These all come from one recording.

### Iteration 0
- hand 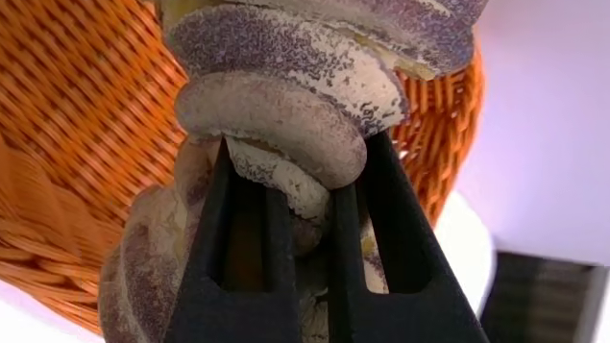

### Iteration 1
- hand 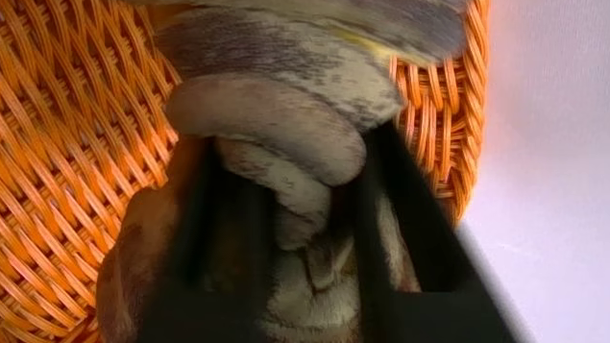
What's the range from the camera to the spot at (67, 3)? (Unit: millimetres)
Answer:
Approx. 157mm
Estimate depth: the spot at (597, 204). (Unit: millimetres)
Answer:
Approx. 253mm
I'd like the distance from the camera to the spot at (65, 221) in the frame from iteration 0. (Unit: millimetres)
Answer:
Approx. 198mm
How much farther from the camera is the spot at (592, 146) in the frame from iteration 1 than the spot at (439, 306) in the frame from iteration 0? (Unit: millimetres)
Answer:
155mm
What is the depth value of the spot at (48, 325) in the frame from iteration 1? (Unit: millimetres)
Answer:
Approx. 189mm
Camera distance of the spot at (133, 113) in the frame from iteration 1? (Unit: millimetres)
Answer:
Approx. 189mm
